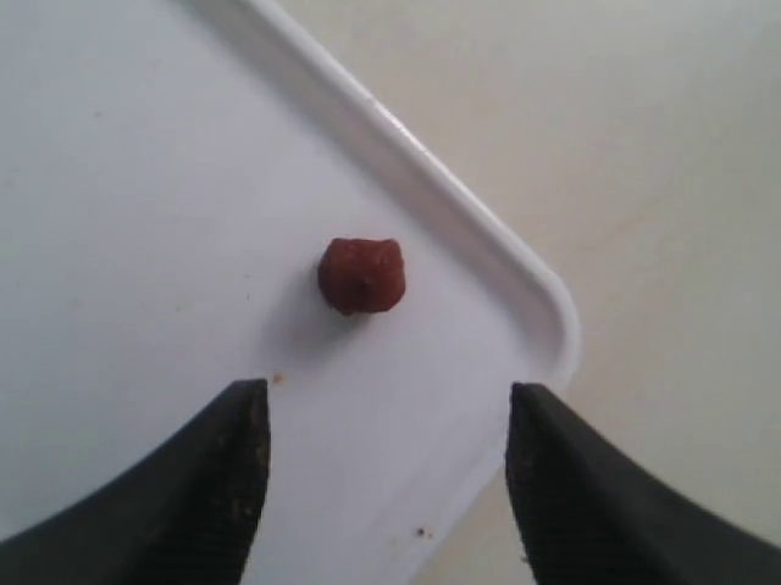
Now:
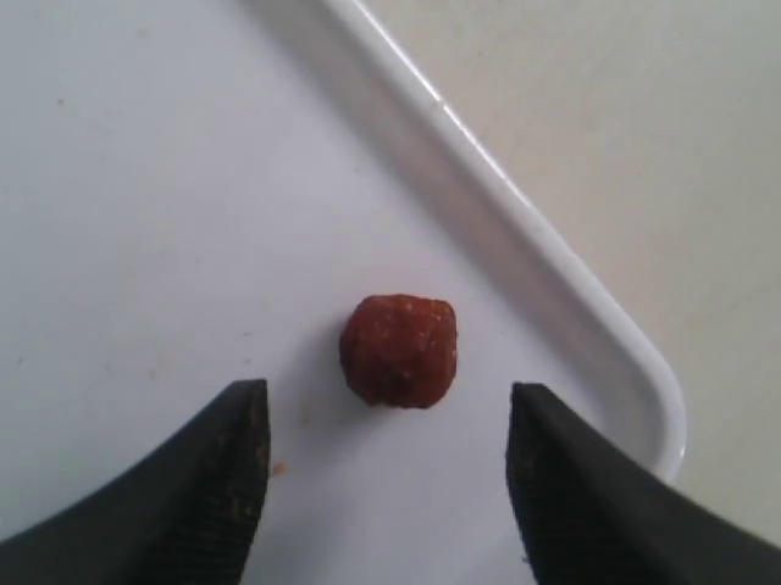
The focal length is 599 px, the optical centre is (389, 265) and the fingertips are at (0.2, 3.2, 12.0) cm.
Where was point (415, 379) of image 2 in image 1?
[375, 288]
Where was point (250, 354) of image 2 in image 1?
[250, 291]
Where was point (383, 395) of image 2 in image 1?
[354, 302]
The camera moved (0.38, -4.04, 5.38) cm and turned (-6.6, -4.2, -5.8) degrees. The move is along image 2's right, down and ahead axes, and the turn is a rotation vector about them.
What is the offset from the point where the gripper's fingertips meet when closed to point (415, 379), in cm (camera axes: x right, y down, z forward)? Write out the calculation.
Match in image 1: (375, 288)
Lens distortion: small
Corrected for the turn = (375, 288) rotated by (6.6, 4.2, 5.8) degrees = (420, 220)
Parallax in y = 220 − 379 = -159 px
Pixels from centre = 220 − 265 = -45 px
Depth = (focal length × move down − pixels from centre × move ahead) ÷ parallax = (599 × (-4.04) − (-45) × 5.38) ÷ (-159) = (-2419.96 − (-242.1)) ÷ (-159) = -2177.86 ÷ (-159) = 13.7 cm
Right of the camera = (x − centre x) × depth ÷ focal length = (415 − 389) × 13.7 ÷ 599 = 0.6 cm
Down from the camera = (y − centre y) × depth ÷ focal length = (379 − 265) × 13.7 ÷ 599 = 2.6 cm
From the fingertips = (right, down, depth) − fingertips = (0.6, 2.6, 13.7) − (0.2, 3.2, 12.0) = (0.4, -0.6, 1.7) cm
Between the fingers? no
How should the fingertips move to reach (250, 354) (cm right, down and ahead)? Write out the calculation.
Match in image 1: (250, 291)
Lens distortion: small
Corrected for the turn = (250, 291) rotated by (6.6, 4.2, 5.8) degrees = (297, 210)
Parallax in y = 210 − 354 = -144 px
Pixels from centre = 210 − 265 = -55 px
Depth = (focal length × move down − pixels from centre × move ahead) ÷ parallax = (599 × (-4.04) − (-55) × 5.38) ÷ (-144) = (-2419.96 − (-295.9)) ÷ (-144) = -2124.06 ÷ (-144) = 14.8 cm
Right of the camera = (x − centre x) × depth ÷ focal length = (250 − 389) × 14.8 ÷ 599 = -3.4 cm
Down from the camera = (y − centre y) × depth ÷ focal length = (354 − 265) × 14.8 ÷ 599 = 2.2 cm
From the fingertips = (right, down, depth) − fingertips = (-3.4, 2.2, 14.8) − (0.2, 3.2, 12.0) = (-3.6, -1.0, 2.8) cm
Between the fingers? no
